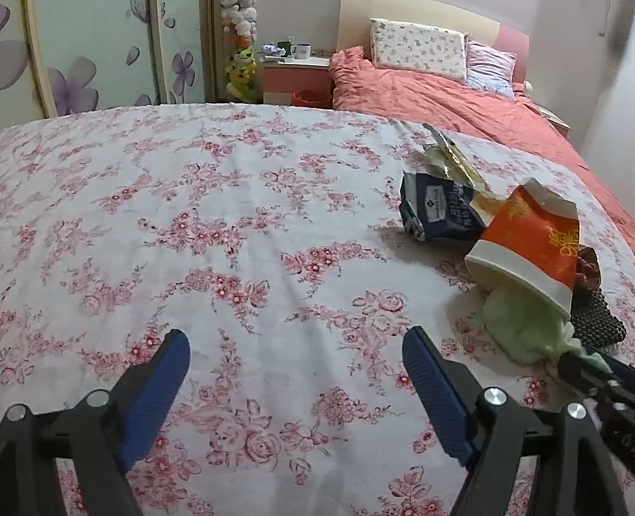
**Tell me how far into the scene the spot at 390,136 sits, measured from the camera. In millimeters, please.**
Looks like 358 mm.

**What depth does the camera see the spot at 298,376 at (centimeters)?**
15.4 cm from the camera.

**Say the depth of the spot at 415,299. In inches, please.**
7.7 in or so.

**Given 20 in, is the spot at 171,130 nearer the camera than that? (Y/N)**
Y.

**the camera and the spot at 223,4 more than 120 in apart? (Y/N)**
N.

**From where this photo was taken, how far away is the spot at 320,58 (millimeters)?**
Around 1753 mm.

